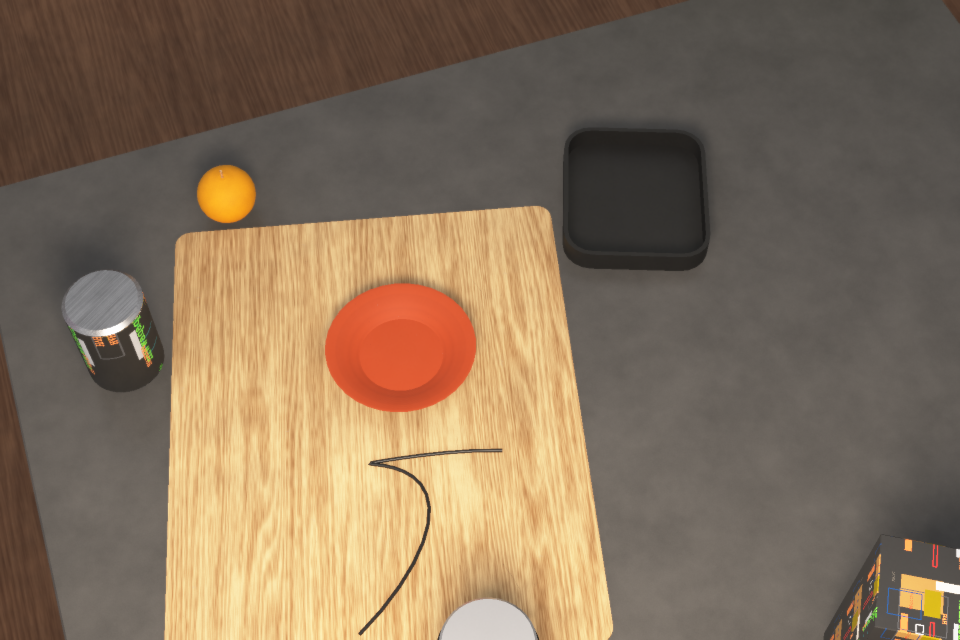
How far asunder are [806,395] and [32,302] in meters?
0.772

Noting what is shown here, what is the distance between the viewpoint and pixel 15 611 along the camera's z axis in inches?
85.51

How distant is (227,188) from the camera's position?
1.425 metres

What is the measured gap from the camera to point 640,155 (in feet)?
4.967

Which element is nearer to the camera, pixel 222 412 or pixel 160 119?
pixel 222 412

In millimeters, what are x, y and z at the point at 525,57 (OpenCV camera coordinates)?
(51, -297, 1595)

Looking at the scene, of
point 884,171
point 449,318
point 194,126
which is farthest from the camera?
point 194,126

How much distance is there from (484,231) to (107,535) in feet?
1.583

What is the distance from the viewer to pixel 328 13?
112.43 inches

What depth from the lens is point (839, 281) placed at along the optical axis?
1428 millimetres

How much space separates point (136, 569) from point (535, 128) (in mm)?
631

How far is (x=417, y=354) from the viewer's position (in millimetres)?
1376

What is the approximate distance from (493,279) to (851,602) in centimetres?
49.4

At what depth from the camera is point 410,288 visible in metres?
1.400

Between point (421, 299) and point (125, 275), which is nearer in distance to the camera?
point (125, 275)

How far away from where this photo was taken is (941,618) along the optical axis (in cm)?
101.5

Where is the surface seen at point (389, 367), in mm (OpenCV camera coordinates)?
(-88, 46, 1368)
